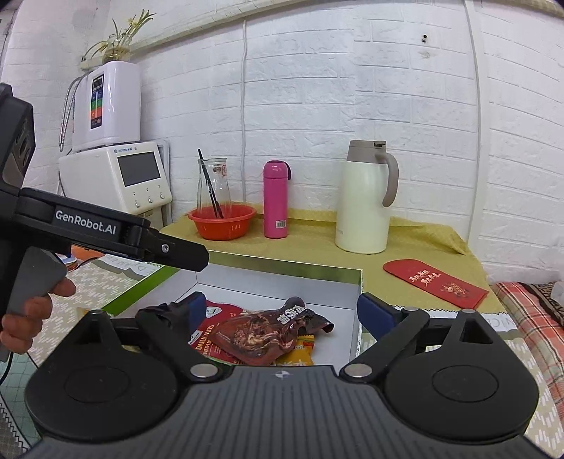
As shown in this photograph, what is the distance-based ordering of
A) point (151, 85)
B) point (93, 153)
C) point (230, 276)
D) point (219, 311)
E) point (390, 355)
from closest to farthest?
point (390, 355), point (219, 311), point (230, 276), point (93, 153), point (151, 85)

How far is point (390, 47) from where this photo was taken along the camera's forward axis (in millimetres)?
528

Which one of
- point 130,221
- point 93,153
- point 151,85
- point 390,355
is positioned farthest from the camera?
point 151,85

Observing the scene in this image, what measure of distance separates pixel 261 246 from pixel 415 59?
0.64 metres

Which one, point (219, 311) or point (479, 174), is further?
point (479, 174)

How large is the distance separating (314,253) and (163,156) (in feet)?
2.02

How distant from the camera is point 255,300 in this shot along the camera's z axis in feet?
1.31

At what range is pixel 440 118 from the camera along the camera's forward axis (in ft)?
1.79

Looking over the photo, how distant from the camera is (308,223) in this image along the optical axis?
72.6 centimetres

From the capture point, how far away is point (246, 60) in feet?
2.15

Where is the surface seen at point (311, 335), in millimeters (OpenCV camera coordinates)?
(32, 120, 282)

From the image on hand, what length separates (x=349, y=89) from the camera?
60.2 cm

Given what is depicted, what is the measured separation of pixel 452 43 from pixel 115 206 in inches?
41.81

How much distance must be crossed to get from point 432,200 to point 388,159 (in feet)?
0.73

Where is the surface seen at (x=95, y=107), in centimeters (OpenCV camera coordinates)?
(-60.4, -39.2, 61.8)

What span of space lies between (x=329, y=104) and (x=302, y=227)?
1.125ft

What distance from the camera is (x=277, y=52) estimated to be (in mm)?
624

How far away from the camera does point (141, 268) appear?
48.9 cm

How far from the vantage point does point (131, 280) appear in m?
0.44

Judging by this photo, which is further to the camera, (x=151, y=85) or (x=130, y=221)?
(x=151, y=85)

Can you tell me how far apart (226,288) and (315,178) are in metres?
0.41

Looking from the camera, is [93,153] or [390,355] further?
[93,153]

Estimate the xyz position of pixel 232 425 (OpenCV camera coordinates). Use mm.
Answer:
(-9, 35, 37)
